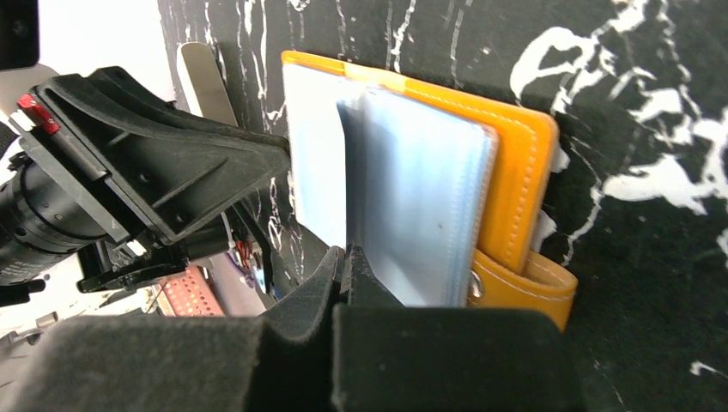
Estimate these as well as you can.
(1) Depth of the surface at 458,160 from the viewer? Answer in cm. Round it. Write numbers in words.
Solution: eleven centimetres
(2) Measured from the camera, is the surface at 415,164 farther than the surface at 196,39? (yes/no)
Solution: no
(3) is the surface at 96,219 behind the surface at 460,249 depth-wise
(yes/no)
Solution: yes
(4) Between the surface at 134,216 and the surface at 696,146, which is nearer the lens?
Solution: the surface at 696,146
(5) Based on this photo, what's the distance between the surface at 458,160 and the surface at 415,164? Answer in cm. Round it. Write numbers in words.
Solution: two centimetres
